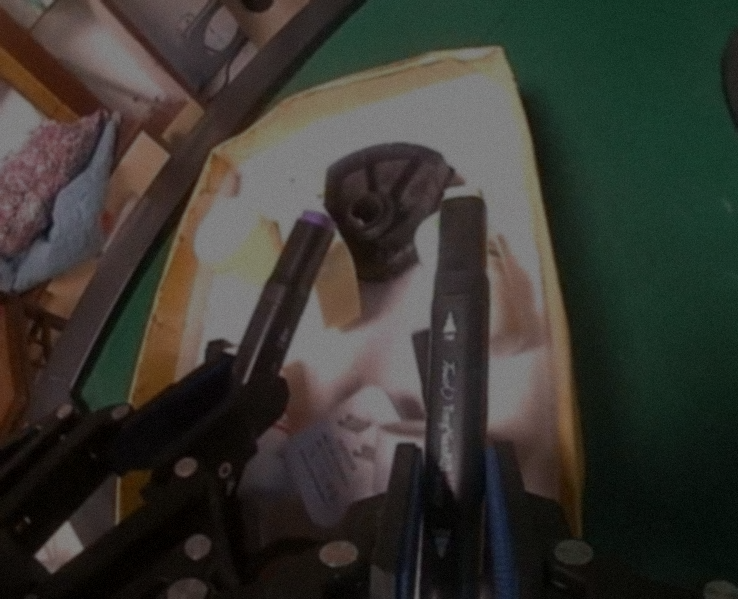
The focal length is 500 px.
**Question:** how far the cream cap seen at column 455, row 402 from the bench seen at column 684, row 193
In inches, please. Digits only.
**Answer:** 5.6

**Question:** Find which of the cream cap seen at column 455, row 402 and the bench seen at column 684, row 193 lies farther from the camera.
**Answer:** bench

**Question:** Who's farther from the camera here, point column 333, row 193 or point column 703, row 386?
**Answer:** point column 333, row 193

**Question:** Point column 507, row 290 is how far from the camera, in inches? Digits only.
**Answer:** 6.8

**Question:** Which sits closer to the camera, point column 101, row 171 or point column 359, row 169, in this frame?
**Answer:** point column 359, row 169

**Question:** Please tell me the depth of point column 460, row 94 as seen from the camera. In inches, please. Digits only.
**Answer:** 8.4

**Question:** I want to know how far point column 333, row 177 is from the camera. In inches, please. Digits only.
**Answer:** 8.2

